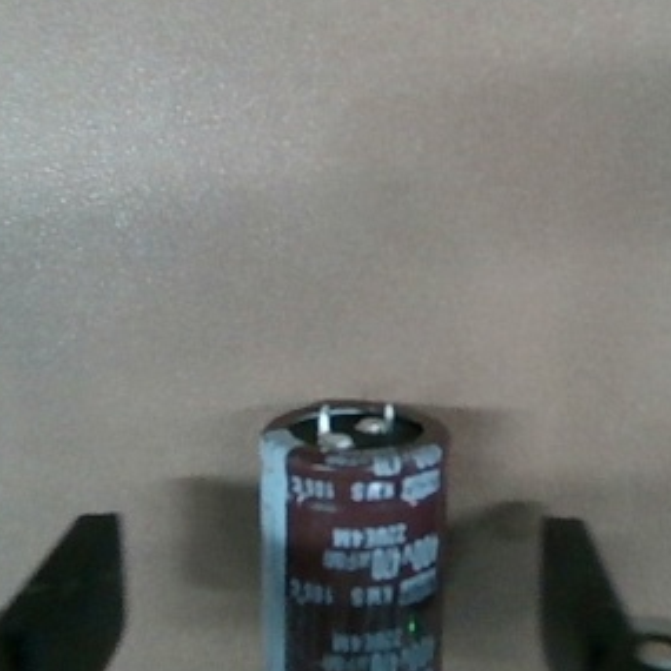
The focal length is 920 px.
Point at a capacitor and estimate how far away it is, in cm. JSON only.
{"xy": [354, 580], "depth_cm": 13.4}
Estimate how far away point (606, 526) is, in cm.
15.8
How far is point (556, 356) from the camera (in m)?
0.16
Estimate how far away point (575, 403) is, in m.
0.16
